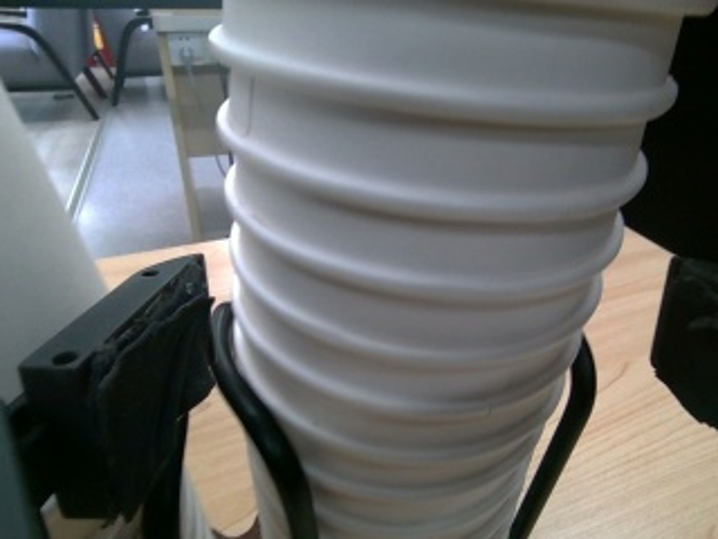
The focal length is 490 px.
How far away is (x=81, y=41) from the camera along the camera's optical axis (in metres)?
2.903

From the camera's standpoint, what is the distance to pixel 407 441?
98 mm

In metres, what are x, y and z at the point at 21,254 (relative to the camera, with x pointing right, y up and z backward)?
(-0.050, 0.002, -0.075)

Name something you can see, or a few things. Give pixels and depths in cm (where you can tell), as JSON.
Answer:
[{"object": "black wire holder", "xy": [256, 430]}, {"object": "ribbed rims", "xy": [425, 279], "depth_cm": 7.7}]

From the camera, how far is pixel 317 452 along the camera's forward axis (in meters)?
0.105

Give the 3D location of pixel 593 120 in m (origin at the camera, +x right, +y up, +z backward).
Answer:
(0.033, 0.021, -0.067)

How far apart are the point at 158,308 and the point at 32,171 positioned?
0.030 metres

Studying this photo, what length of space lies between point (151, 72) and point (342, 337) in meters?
3.425

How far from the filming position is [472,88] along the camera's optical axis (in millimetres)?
63

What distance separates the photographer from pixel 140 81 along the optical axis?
11.809ft

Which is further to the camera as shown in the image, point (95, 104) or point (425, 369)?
point (95, 104)

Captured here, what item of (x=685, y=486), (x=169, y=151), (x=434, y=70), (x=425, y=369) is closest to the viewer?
(x=434, y=70)

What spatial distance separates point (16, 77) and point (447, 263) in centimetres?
328.0

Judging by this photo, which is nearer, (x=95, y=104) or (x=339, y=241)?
(x=339, y=241)

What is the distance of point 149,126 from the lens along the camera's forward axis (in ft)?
9.026

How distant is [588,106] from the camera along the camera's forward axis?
0.213 ft

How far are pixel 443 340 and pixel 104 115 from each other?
129.89 inches

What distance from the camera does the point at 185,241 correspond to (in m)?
1.700
